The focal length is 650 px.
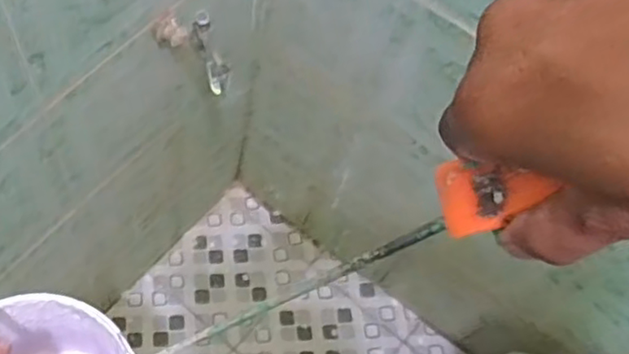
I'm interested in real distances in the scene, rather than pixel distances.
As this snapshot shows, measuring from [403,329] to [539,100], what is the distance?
1291mm

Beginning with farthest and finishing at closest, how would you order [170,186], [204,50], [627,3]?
[170,186]
[204,50]
[627,3]

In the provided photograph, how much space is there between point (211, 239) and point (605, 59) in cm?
130.5

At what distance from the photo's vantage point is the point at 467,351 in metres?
1.382

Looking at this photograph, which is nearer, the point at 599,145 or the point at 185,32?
the point at 599,145

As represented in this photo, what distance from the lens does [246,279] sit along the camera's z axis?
141.4 centimetres

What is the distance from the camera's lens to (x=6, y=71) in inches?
23.02

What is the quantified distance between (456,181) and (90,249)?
909 millimetres

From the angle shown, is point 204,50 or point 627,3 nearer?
point 627,3

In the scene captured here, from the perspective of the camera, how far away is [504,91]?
0.583ft

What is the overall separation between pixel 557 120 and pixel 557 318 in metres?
1.056

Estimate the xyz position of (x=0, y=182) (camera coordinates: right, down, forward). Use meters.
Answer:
(-0.354, 0.004, 0.684)

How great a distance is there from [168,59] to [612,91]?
745 millimetres

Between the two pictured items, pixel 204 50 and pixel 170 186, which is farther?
pixel 170 186

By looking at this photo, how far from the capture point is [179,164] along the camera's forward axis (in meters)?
1.142

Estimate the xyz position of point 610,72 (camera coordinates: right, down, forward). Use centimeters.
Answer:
(6.2, -2.2, 15.8)

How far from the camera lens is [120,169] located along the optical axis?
94.0 centimetres

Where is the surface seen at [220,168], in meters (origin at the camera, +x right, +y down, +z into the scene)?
(-0.203, -0.017, 1.364)

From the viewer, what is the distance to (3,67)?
0.579 meters

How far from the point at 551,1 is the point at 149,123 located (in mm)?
817

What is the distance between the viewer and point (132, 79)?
80.0 cm

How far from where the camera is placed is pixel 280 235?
4.766 feet

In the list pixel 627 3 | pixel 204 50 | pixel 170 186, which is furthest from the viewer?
pixel 170 186
